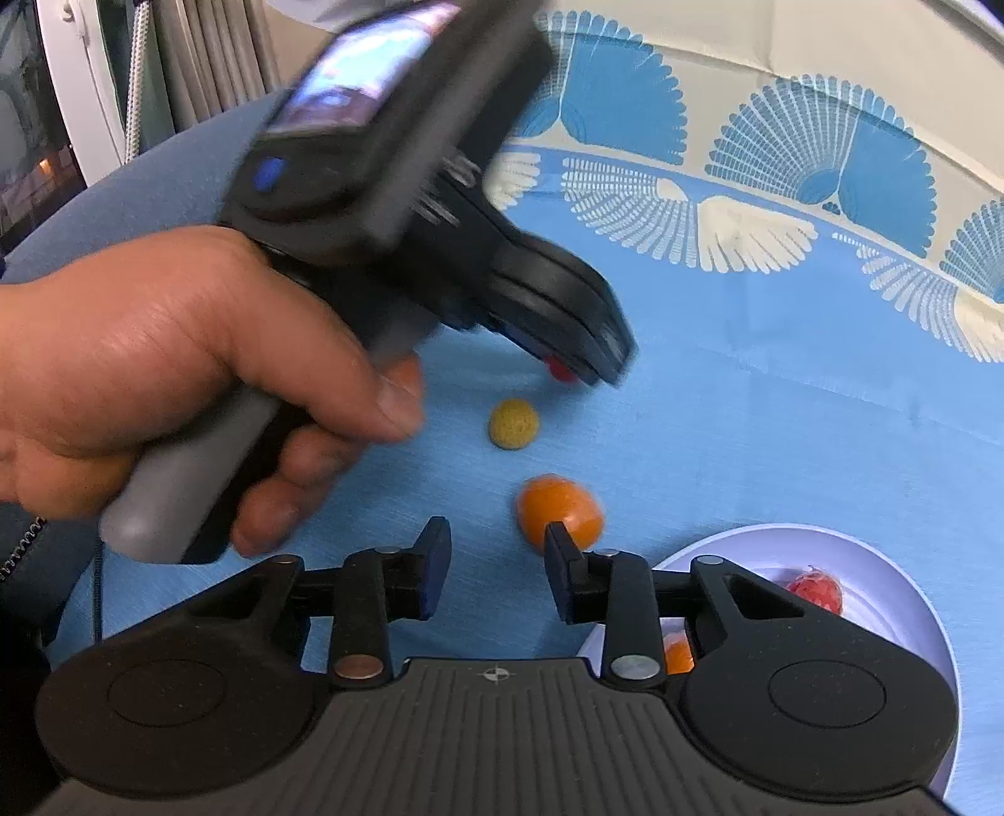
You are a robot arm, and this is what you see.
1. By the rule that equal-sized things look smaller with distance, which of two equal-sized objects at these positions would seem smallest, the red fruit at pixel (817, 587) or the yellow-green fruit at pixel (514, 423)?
the yellow-green fruit
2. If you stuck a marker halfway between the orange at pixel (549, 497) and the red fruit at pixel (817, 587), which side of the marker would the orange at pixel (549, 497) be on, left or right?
left
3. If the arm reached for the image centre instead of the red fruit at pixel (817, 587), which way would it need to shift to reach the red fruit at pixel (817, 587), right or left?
right
